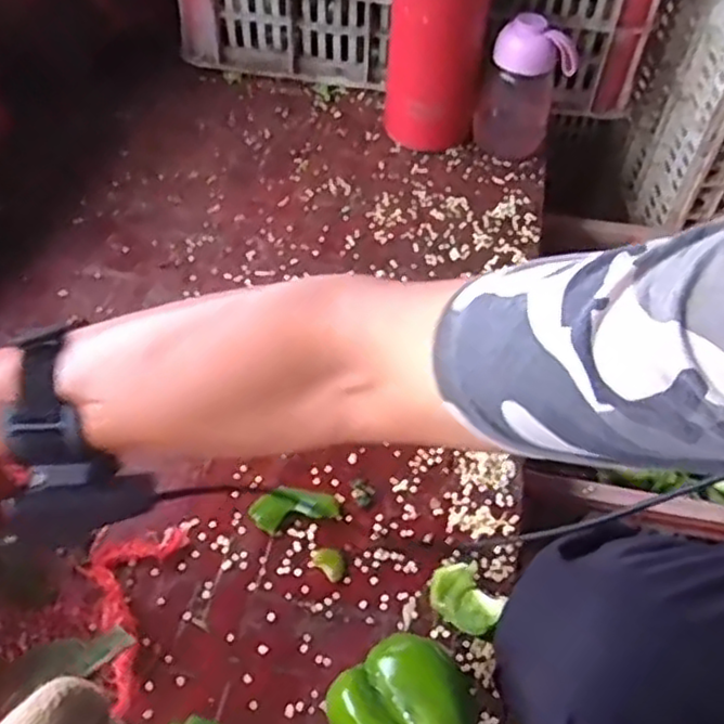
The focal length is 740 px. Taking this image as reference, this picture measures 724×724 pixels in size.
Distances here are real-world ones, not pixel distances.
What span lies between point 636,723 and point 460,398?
0.208 m

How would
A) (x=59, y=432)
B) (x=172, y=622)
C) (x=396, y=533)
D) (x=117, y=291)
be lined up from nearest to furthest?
1. (x=59, y=432)
2. (x=172, y=622)
3. (x=396, y=533)
4. (x=117, y=291)

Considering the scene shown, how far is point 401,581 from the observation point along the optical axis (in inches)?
18.27

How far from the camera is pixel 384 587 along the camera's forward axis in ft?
1.514

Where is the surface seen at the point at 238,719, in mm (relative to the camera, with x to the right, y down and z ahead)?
(-67, 198, 408)

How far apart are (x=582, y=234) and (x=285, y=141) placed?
32.7 centimetres

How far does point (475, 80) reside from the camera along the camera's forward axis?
700 millimetres

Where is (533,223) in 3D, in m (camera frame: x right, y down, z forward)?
(0.162, -0.129, 0.690)

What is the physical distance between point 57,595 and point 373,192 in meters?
0.441

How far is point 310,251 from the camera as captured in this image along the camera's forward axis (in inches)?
25.79

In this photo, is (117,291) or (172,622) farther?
(117,291)

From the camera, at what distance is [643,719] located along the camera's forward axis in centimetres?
35.8

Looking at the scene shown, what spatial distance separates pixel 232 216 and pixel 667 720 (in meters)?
0.518

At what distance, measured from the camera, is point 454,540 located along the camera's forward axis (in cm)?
48.4

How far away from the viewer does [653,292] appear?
24.3cm

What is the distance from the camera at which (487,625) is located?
43.0cm

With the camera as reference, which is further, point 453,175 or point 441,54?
point 453,175

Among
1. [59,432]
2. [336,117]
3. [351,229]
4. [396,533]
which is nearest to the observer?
[59,432]

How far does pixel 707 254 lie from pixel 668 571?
223 mm

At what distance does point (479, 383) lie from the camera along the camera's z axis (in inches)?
10.87

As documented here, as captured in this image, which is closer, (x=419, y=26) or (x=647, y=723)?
(x=647, y=723)

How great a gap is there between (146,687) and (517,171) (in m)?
0.566

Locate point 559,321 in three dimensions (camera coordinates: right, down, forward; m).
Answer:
(0.072, -0.014, 0.264)
